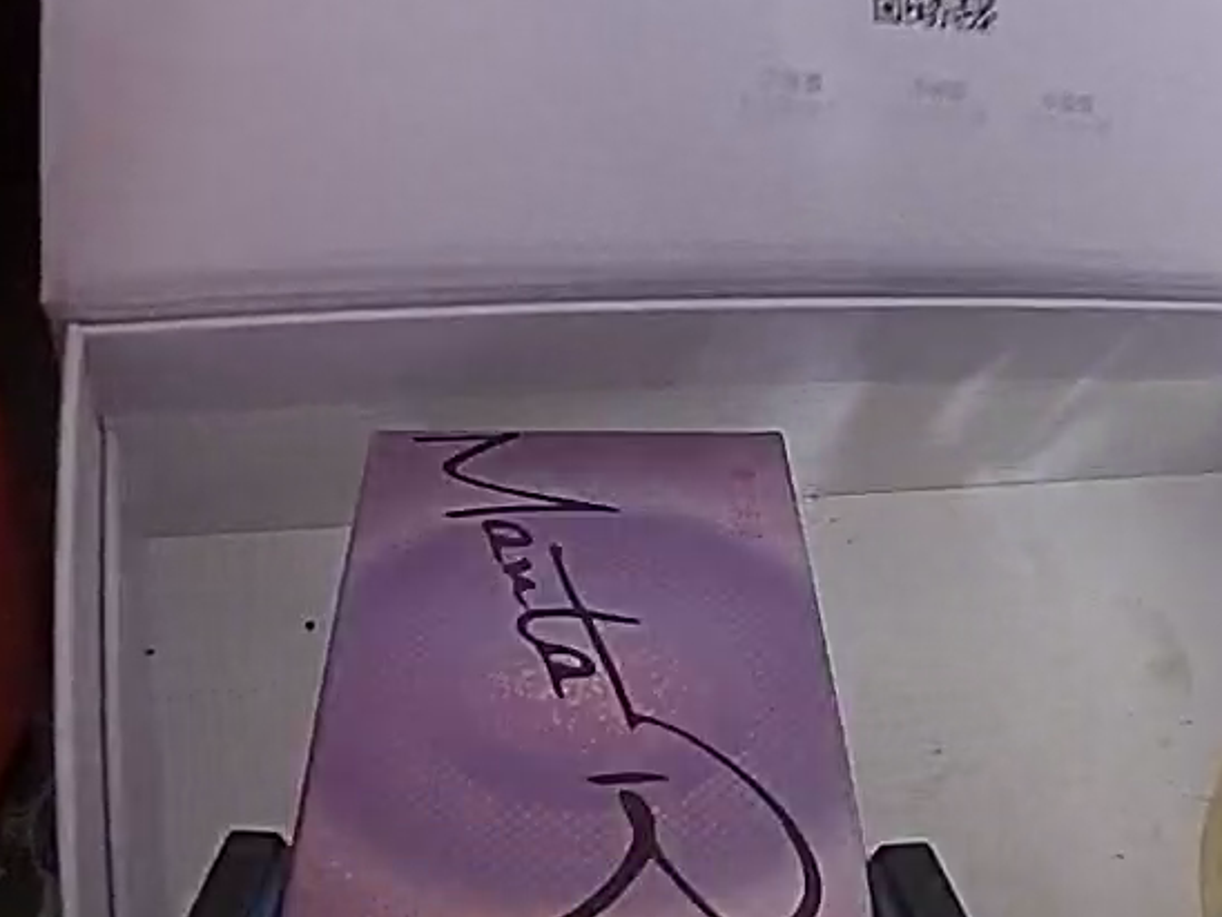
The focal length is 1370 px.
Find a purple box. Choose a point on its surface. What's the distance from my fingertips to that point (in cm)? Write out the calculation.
Where the fingertips would meet: pixel (561, 869), depth: about 13.1 cm
Purple box: pixel (576, 891), depth: about 11.1 cm
Forward = object depth - fingertip depth = 11.1 - 13.1 = -2.0 cm
Right of the fingertips: about 0.1 cm
Down from the fingertips: about -0.3 cm
Distance = sqrt(forward^2 + right^2 + down^2) = sqrt((-2.0)^2 + 0.1^2 + (-0.3)^2) = 2.0 cm
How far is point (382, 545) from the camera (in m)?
0.146
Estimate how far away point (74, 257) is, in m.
0.150
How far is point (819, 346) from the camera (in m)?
0.181
